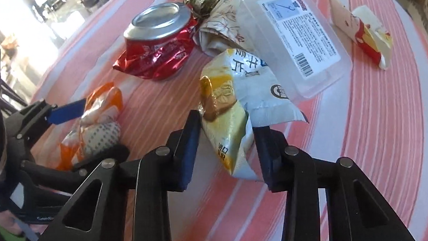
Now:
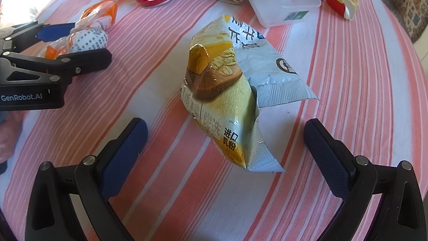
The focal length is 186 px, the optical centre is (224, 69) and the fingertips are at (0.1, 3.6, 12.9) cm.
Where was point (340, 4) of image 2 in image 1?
[376, 53]
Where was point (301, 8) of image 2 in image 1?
[331, 80]
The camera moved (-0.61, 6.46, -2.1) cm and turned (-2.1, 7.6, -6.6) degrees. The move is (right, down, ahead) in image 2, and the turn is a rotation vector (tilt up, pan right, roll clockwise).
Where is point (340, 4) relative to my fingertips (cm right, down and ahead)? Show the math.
In image 1: (376, 53)
Lens distortion: too large to triangulate
Estimated depth ≈ 16.3 cm
Right of the camera ≈ 12.5 cm
Down from the camera ≈ -6.9 cm
From the fingertips = (right, down, depth) - fingertips = (12.5, -6.9, 16.3) - (0.1, 3.6, 12.9) = (12.4, -10.5, 3.4) cm
Between the fingers? no
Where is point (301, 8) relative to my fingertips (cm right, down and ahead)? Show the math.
In image 1: (331, 80)
Lens distortion: too large to triangulate
Estimated depth ≈ 14.1 cm
Right of the camera ≈ 6.5 cm
Down from the camera ≈ -5.1 cm
From the fingertips = (right, down, depth) - fingertips = (6.5, -5.1, 14.1) - (0.1, 3.6, 12.9) = (6.4, -8.7, 1.2) cm
Between the fingers? no
